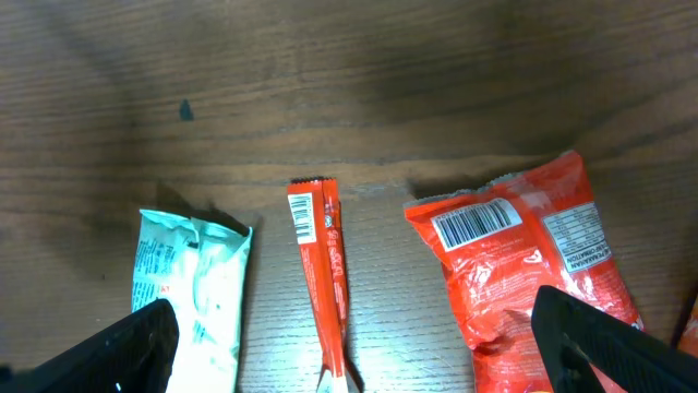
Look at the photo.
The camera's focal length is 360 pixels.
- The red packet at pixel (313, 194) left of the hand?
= yes
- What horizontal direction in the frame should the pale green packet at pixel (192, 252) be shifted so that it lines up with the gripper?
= right
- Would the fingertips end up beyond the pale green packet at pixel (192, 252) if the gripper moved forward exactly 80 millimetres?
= no
